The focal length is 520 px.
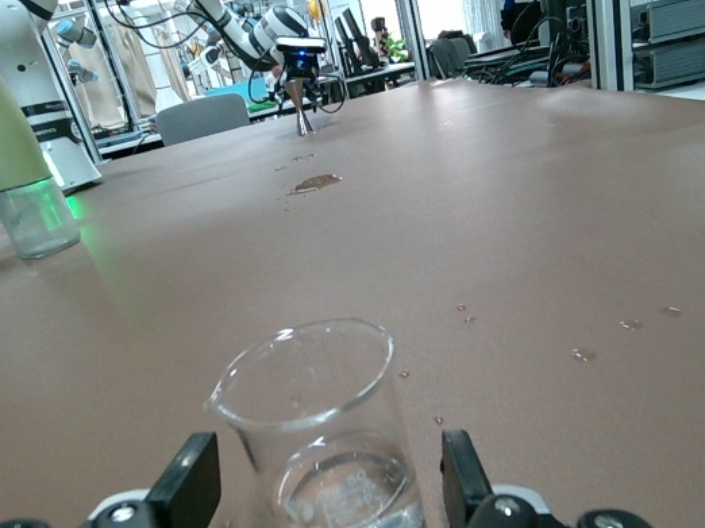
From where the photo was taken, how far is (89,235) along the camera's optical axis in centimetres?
68.5

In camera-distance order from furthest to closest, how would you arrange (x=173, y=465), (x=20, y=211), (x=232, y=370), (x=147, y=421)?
(x=20, y=211)
(x=147, y=421)
(x=232, y=370)
(x=173, y=465)

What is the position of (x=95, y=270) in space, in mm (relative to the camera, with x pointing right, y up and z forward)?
(-254, -7, 520)

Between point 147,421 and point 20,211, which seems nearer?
point 147,421

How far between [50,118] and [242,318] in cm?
100.2

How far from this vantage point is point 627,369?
20.1 cm

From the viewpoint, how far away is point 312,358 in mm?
165

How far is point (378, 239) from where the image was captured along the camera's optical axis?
16.12 inches

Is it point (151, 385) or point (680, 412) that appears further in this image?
point (151, 385)

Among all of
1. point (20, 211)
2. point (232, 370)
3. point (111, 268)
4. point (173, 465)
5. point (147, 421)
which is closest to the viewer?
point (173, 465)

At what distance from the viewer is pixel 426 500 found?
167mm

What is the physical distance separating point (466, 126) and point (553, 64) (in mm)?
355

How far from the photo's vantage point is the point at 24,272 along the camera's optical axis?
580 mm

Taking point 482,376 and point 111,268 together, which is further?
point 111,268

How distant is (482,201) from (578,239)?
0.408ft

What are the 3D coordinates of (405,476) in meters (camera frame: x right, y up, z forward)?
(0.015, -0.060, 0.148)

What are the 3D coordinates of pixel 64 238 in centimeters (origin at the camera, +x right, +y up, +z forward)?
(-35.0, 3.1, 64.0)

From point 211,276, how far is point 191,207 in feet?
1.03

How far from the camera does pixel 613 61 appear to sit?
0.68 m

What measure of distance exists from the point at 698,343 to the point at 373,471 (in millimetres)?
149

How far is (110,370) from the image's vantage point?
307mm

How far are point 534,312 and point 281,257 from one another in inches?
8.83

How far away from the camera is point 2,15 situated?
96.9cm
